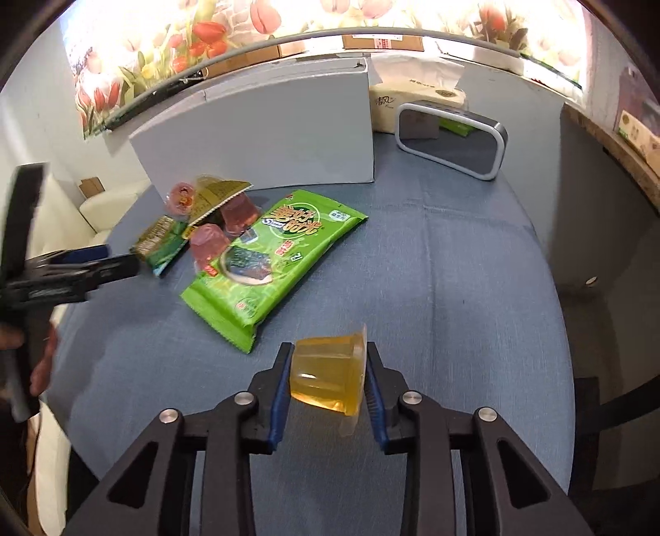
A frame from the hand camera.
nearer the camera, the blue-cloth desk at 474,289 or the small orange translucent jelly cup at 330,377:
The small orange translucent jelly cup
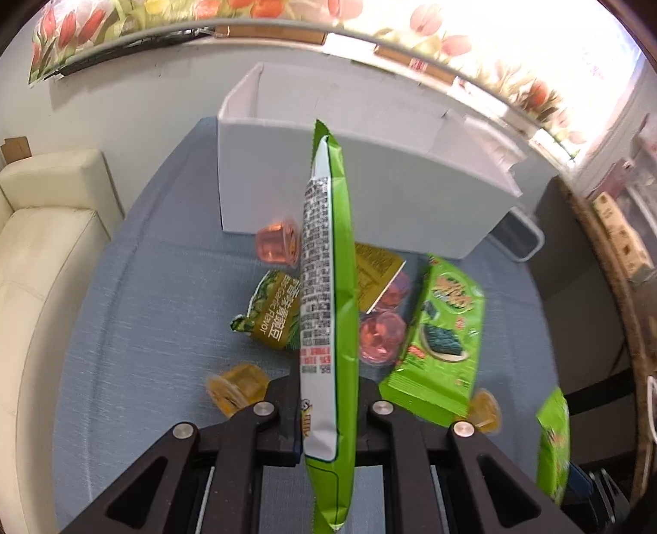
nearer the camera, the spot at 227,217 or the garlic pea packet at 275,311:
The garlic pea packet at 275,311
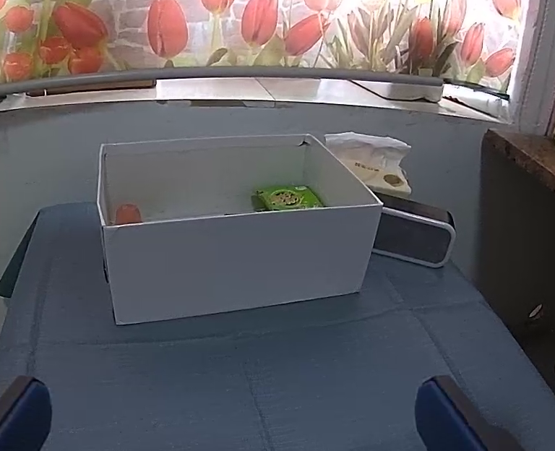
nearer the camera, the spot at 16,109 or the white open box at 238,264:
The white open box at 238,264
